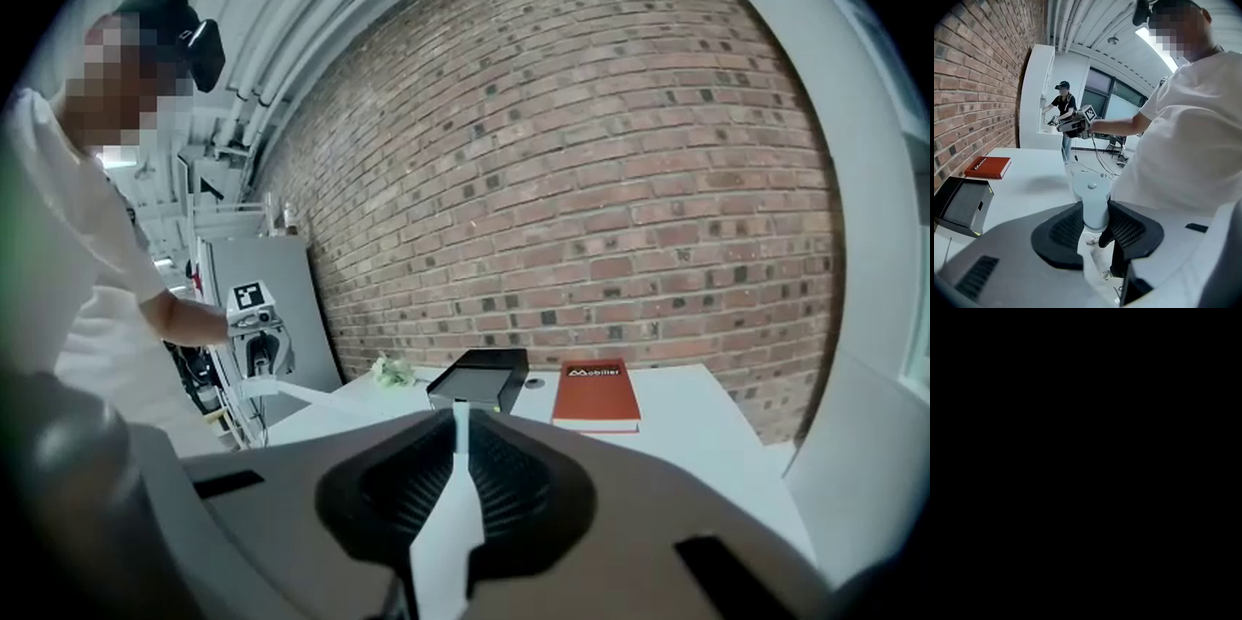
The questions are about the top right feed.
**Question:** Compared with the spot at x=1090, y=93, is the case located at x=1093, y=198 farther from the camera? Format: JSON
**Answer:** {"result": false}

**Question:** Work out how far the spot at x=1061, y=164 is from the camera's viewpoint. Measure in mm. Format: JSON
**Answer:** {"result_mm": 635}

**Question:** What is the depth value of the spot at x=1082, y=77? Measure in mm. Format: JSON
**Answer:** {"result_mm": 1997}

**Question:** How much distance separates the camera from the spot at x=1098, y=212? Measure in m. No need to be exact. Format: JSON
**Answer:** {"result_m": 0.10}

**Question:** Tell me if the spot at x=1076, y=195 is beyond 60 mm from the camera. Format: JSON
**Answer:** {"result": true}

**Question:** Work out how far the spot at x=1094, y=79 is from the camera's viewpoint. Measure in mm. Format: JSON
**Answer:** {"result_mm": 2324}

